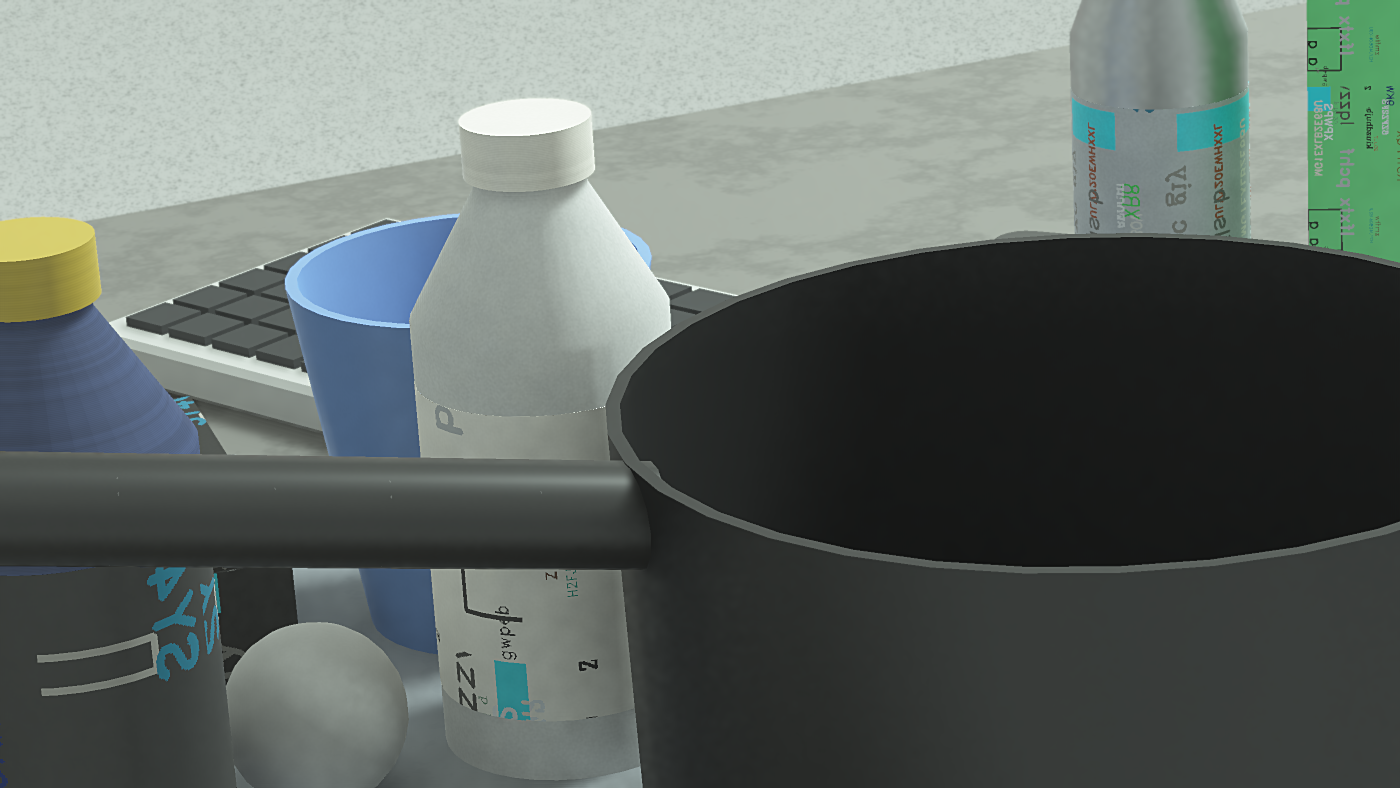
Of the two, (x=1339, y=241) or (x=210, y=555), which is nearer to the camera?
(x=210, y=555)

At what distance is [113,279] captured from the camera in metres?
1.307

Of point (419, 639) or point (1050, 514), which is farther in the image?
point (419, 639)

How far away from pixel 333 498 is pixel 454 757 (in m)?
0.186

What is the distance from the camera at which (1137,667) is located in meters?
0.741

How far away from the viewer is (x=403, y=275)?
1.039m

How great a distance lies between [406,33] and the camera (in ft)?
17.251

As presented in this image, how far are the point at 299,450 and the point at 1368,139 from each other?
313 millimetres

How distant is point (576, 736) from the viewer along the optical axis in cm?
92.9

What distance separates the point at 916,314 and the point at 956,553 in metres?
0.060

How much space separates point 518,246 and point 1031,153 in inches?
19.84

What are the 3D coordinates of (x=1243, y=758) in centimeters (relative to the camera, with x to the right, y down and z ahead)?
(10.1, 6.8, 75.0)

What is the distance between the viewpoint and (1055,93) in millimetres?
1446

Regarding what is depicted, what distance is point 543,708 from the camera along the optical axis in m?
0.927

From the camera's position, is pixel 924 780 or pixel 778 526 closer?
pixel 924 780

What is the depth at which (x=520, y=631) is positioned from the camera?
3.021ft

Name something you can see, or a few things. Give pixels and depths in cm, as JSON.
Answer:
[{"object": "bottle", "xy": [531, 389], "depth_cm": 90.0}]

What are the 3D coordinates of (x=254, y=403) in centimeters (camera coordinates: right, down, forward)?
(-12.9, 0.3, 117.1)
